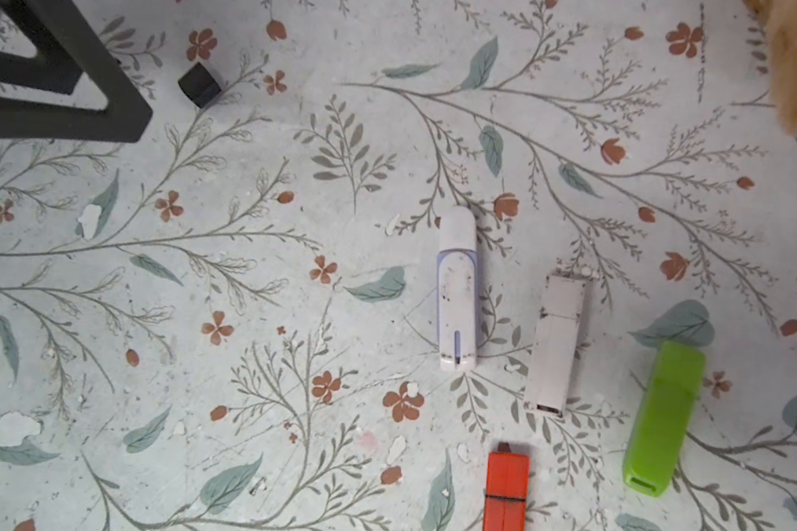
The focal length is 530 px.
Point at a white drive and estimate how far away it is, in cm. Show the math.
Position in the image: (560, 342)
Edges: (544, 411), (568, 277)
Size in pixels = √((568 - 544)² + (411 - 277)²) = 136 px
Actual size ≈ 5.4 cm
Depth = focal length × actual size / size in pixels = 530 × 5.4 / 136 = 21.0 cm
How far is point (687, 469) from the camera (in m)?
0.217
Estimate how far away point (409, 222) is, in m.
0.242
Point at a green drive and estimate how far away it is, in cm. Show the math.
Position in the image: (665, 415)
Edges: (641, 493), (686, 346)
Size in pixels = √((686 - 641)² + (493 - 346)²) = 154 px
Actual size ≈ 5.8 cm
Depth = focal length × actual size / size in pixels = 530 × 5.8 / 154 = 20.0 cm
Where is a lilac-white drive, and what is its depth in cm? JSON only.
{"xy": [457, 288], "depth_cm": 22.6}
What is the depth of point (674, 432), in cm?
21.0
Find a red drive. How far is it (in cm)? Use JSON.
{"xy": [503, 529], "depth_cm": 21.2}
